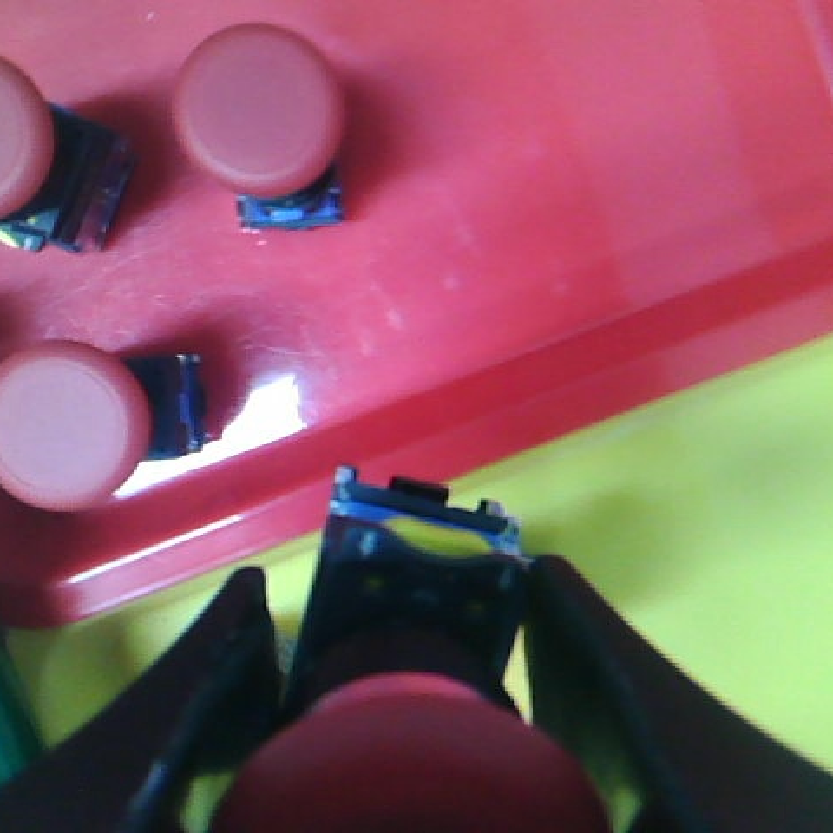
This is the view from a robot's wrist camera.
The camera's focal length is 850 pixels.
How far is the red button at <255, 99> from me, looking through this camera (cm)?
19.4 centimetres.
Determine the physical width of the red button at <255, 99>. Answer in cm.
3.9 centimetres.
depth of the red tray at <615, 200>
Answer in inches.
10.7 inches.
